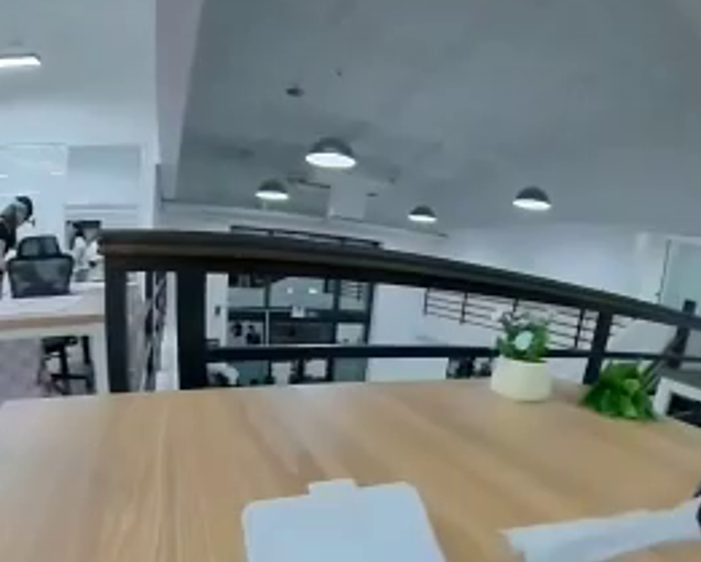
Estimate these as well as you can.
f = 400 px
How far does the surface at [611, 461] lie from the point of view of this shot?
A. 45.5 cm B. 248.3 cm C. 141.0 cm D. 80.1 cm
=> A.
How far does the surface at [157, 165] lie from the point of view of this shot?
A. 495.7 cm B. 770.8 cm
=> A.
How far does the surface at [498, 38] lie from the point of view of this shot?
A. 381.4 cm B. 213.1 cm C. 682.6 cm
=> A.
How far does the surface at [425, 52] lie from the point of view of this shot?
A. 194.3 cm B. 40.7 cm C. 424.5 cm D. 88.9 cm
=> C.
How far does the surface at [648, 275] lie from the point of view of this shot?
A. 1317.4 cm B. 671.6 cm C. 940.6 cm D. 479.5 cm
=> D.
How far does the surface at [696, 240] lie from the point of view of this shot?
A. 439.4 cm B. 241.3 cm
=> A.
